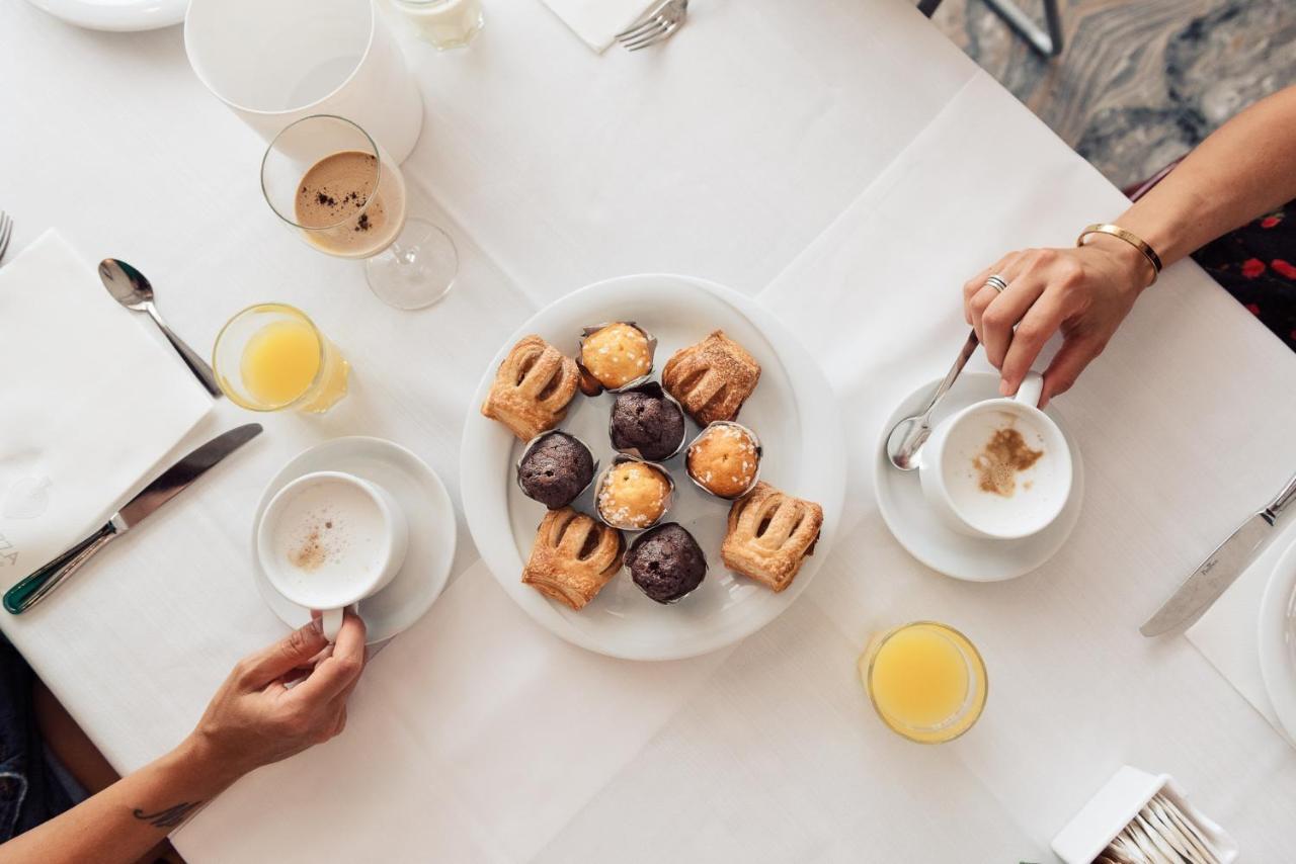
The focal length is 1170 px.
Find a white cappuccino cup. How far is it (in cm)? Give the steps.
Position in the image: (331, 543)
Edge pixels: (275, 588), (390, 495)
Size in the image = sqrt((390 - 275)^2 + (588 - 495)^2) = 148 px
Physical size ≈ 10.3 cm
Distance = focal length * physical size / size in the image = 1170 * 10.3 / 148 = 81.4 cm
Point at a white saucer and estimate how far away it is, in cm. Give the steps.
Position in the image: (930, 525)
Edge pixels: (892, 414), (1024, 572)
Size in the image = sqrt((1024 - 892)^2 + (572 - 414)^2) = 206 px
Physical size ≈ 14.4 cm
Distance = focal length * physical size / size in the image = 1170 * 14.4 / 206 = 81.8 cm
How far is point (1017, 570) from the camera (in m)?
0.81
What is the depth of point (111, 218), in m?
0.88
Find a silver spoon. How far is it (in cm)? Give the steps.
Position in the image: (923, 420)
Edge pixels: (892, 464), (975, 331)
Size in the image = sqrt((975 - 892)^2 + (464 - 331)^2) = 157 px
Physical size ≈ 11.0 cm
Distance = focal length * physical size / size in the image = 1170 * 11.0 / 157 = 82.0 cm
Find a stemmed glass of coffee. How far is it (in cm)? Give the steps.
Position in the image: (356, 207)
Edge pixels: (281, 133), (442, 295)
Size in the image = sqrt((442 - 281)^2 + (295 - 133)^2) = 228 px
Physical size ≈ 16.0 cm
Distance = focal length * physical size / size in the image = 1170 * 16.0 / 228 = 82.1 cm
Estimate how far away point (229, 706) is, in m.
0.80
